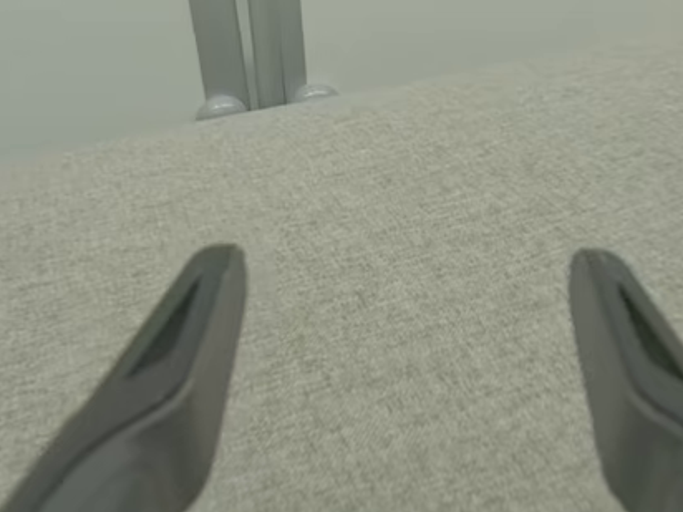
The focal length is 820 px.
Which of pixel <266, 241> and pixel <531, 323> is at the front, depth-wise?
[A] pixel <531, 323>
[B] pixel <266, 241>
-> A
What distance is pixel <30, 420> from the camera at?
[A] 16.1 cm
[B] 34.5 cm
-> A
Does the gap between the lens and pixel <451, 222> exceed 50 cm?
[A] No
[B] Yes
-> A
